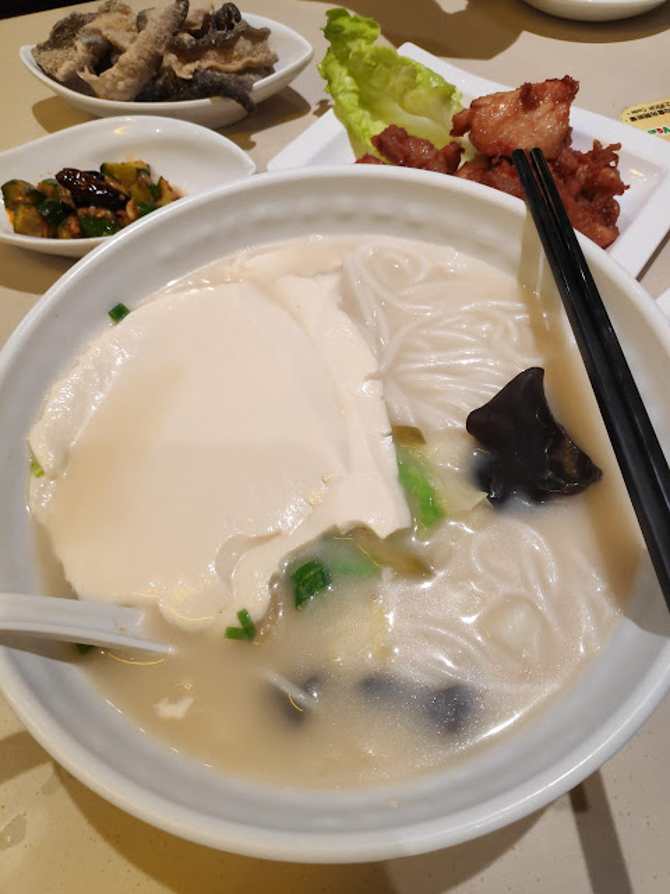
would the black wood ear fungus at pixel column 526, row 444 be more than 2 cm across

yes

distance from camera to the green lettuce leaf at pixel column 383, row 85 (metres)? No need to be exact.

0.45

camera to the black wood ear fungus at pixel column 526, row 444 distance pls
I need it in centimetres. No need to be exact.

28

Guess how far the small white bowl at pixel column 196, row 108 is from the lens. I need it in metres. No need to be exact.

0.45

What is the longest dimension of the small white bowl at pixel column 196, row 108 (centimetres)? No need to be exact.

16

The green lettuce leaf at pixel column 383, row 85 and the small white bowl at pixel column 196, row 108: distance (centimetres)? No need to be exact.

11

